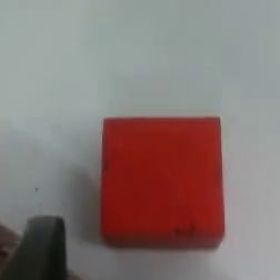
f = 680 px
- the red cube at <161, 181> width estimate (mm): 48
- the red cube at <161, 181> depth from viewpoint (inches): 10.6
